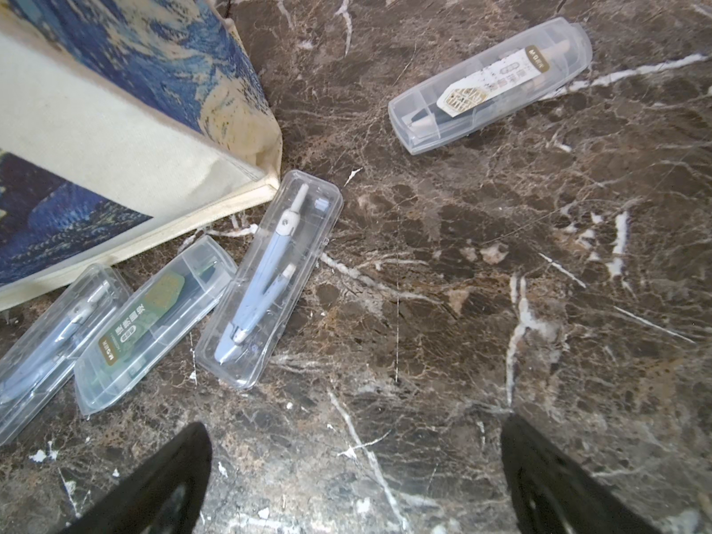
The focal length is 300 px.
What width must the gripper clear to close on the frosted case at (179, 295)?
around 4.4 cm
